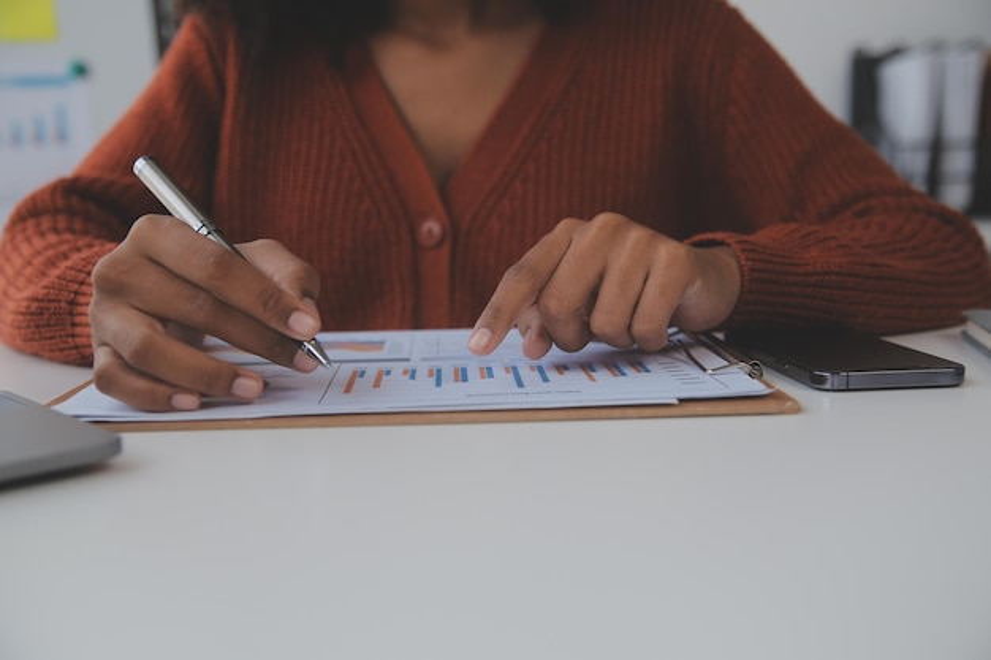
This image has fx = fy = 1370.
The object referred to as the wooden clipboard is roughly 11.4 inches long.
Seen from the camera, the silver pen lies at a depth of 23.1 inches.
